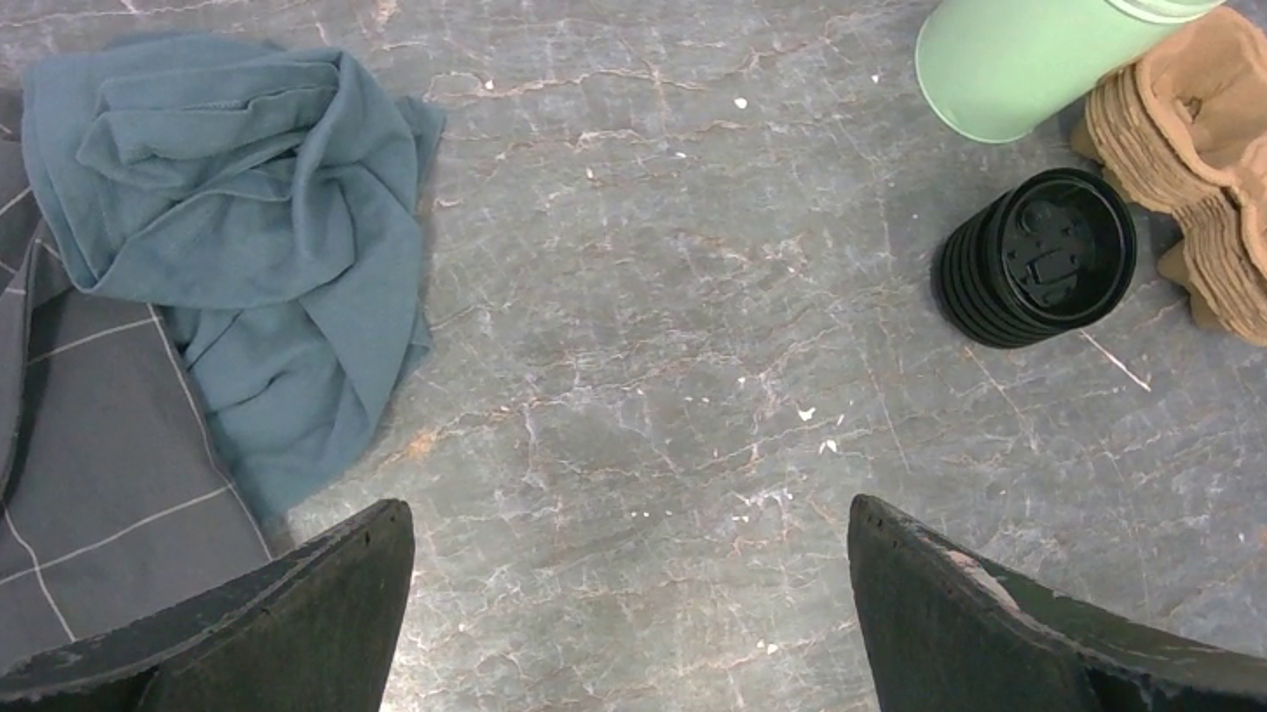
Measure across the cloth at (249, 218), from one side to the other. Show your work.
Real size ≈ 15.3 cm
Edge pixels: (146, 301), (398, 99)
Size in pixels = √((398 − 146)² + (301 − 99)²) = 323 px
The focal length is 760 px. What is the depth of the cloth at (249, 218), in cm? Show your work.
Distance from the camera = focal length × real size ÷ size in pixels = 760 × 15.3 ÷ 323 = 36.0 cm
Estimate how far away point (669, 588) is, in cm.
44.2
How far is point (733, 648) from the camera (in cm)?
44.6
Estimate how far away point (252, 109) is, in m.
0.332
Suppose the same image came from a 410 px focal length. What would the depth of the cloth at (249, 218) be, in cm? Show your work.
Distance from the camera = focal length × real size ÷ size in pixels = 410 × 15.3 ÷ 323 = 19.4 cm
